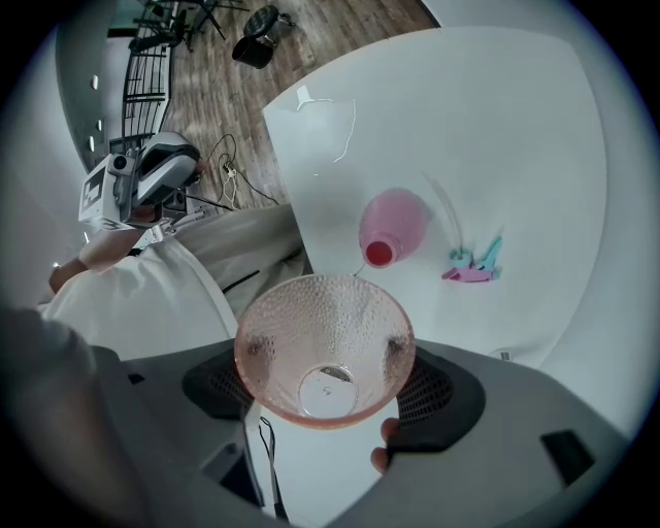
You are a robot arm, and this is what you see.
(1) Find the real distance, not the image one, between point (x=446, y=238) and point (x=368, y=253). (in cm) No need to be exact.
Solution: 17
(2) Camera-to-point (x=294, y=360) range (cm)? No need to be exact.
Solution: 10
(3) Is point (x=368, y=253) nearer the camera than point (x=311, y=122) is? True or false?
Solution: True.
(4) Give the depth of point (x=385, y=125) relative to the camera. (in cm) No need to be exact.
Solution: 17
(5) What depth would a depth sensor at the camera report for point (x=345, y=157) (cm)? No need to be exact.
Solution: 22
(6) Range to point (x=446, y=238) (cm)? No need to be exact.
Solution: 20
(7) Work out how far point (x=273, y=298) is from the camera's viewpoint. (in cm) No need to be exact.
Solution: 8
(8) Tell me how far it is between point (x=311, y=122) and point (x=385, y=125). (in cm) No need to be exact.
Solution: 12
